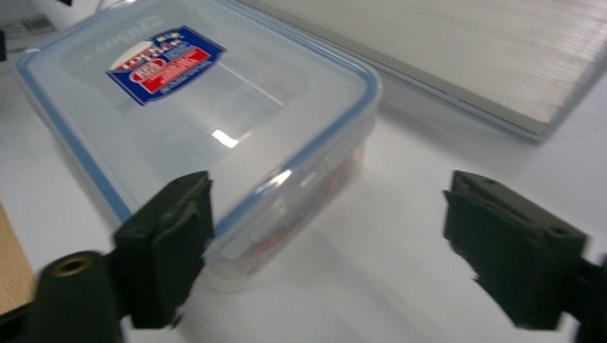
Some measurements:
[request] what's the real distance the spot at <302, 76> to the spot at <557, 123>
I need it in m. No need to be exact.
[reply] 0.15
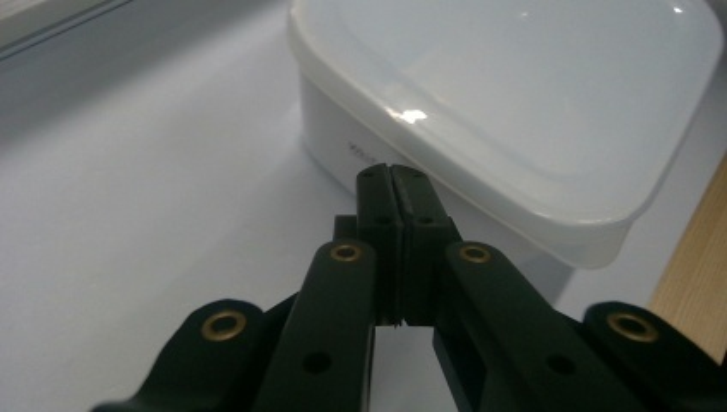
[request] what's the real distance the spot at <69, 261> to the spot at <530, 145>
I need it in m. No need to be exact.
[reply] 0.15
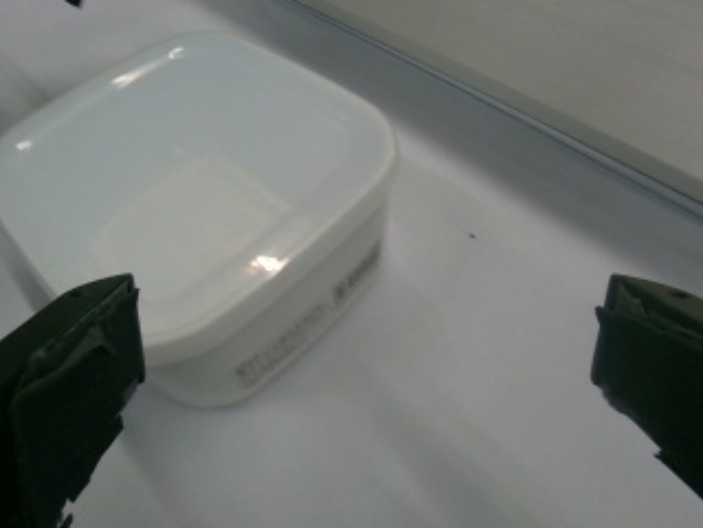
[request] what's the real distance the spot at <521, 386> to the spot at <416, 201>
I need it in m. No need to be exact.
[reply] 0.09
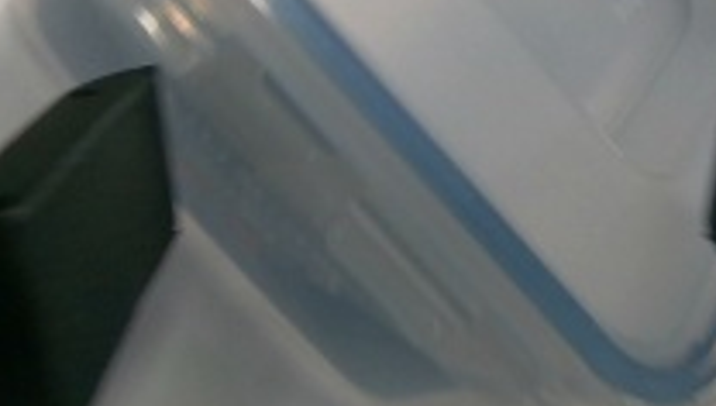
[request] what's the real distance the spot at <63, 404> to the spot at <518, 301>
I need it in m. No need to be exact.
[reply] 0.05
